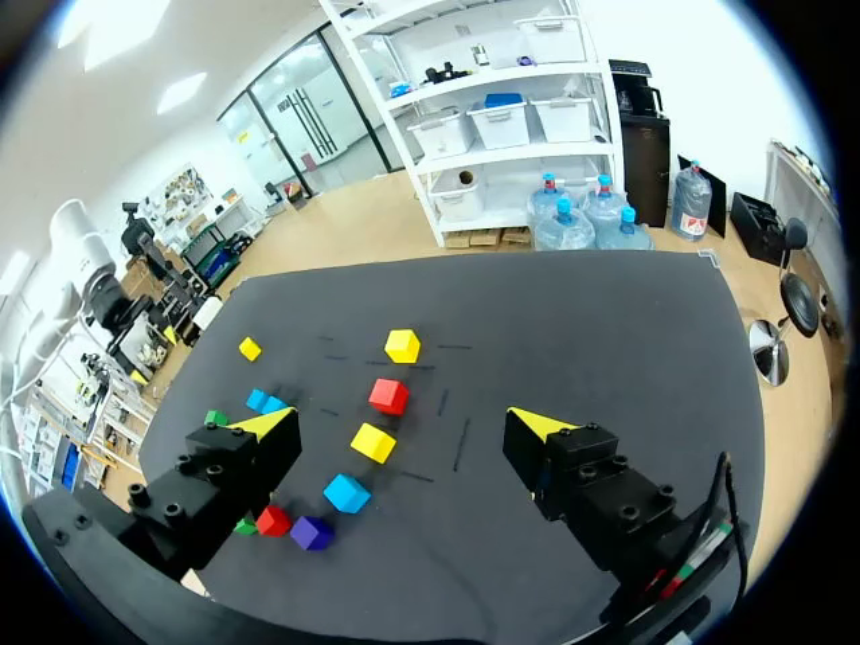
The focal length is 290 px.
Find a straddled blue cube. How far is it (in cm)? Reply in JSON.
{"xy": [344, 491], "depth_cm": 23.5}
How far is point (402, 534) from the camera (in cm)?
21.3
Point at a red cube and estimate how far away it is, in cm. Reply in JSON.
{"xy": [390, 395], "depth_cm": 29.7}
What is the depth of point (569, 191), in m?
1.103
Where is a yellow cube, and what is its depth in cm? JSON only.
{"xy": [371, 442], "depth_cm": 26.6}
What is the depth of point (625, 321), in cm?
26.8
